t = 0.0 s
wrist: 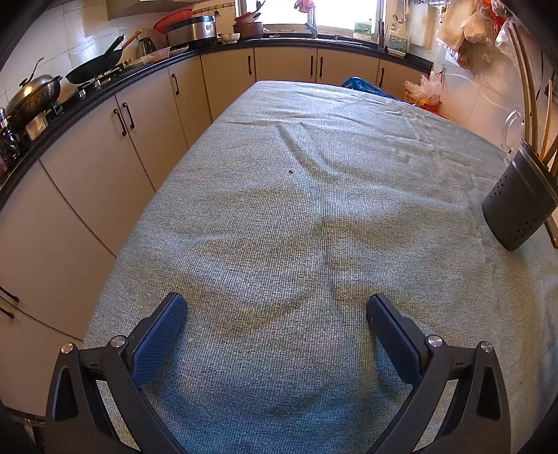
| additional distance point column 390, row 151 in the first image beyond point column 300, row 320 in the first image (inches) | 4.0 |
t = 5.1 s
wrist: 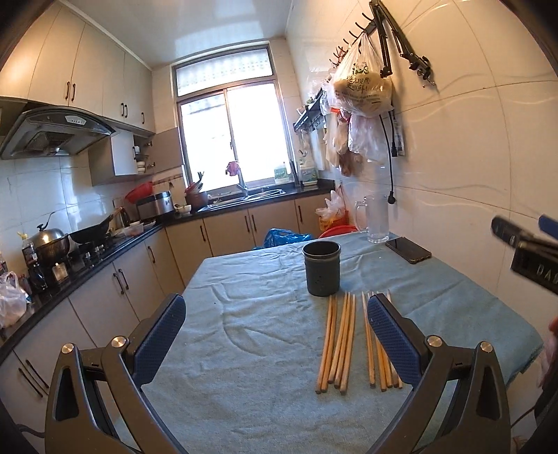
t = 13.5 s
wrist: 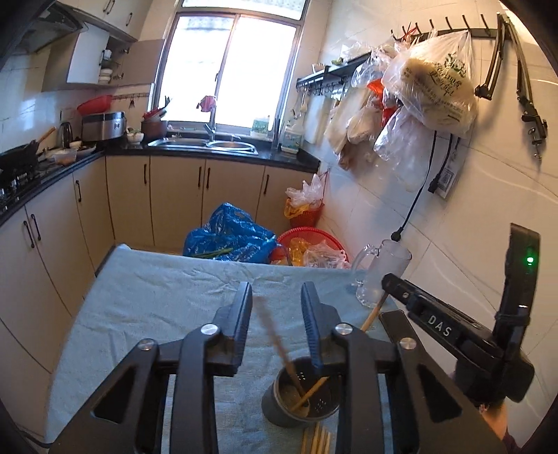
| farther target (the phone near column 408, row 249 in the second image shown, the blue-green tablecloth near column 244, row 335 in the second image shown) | phone |
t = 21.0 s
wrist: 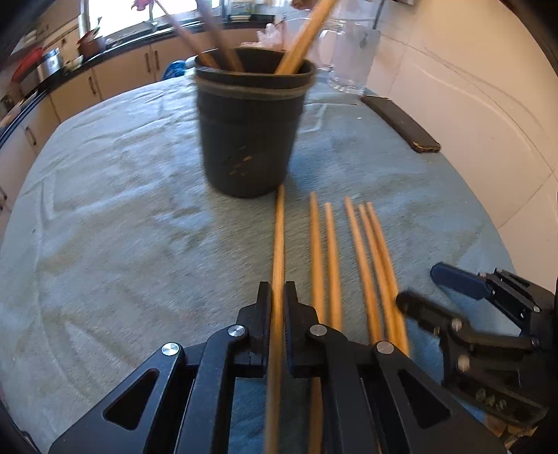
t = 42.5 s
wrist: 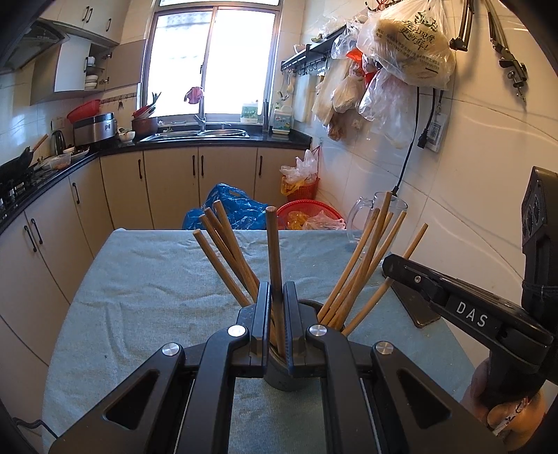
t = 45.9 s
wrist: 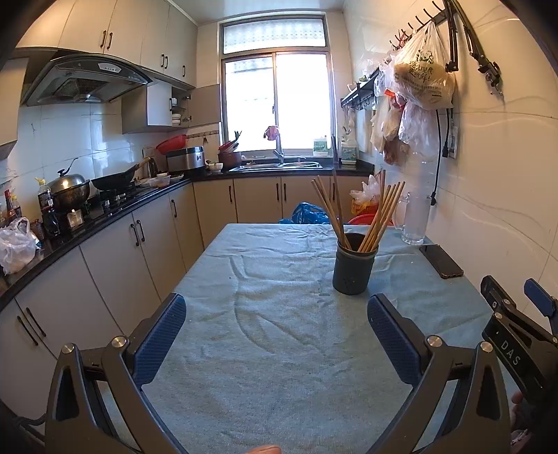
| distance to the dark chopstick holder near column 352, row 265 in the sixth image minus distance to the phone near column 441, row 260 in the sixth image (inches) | -3.4 |
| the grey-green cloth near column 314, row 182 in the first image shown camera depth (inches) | 6.6 |
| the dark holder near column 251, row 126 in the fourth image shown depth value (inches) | 4.3 |
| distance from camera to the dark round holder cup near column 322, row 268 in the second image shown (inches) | 16.7 |
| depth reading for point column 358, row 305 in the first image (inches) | 4.3 |
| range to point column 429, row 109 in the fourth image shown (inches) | 13.9 |
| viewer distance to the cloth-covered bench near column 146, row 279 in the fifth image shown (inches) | 13.0 |
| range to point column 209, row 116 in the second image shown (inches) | 79.4 |
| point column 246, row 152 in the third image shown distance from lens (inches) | 51.7 |
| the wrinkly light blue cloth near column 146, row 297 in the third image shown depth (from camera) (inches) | 13.4 |
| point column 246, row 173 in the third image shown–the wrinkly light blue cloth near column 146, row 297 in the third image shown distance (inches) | 41.6 |
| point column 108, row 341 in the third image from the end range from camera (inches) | 3.7 |
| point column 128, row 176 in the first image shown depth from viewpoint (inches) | 28.4 |
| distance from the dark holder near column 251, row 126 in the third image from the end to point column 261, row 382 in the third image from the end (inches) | 5.7 |
